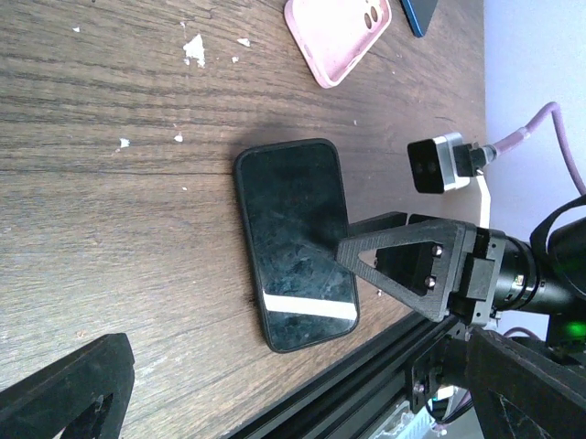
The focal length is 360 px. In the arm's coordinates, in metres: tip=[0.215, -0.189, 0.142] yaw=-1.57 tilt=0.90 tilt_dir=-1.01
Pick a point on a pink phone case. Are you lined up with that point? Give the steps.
Pink phone case: at (334, 32)
Going straight down, the gripper lands at: (110, 289)
Gap right in the picture ≈ 0.190 m
Gap up in the picture ≈ 0.206 m
Picture right, in the arm's axes = (cos(yaw), sin(yaw)) = (cos(-1.57), sin(-1.57)) = (0.001, -1.000)
Picture up, in the arm's axes = (-sin(yaw), cos(yaw)) = (1.000, 0.001)
Move = gap right · picture right + gap up · picture up = 0.190 · (0.001, -1.000) + 0.206 · (1.000, 0.001) = (0.206, -0.190) m
Target = tip + move = (0.215, -0.189) + (0.206, -0.190) = (0.421, -0.379) m
Distance to move = √(0.206² + (-0.190)²) = 0.280 m
Lined up (within 0.02 m)? 0.280 ≥ 0.02, so no
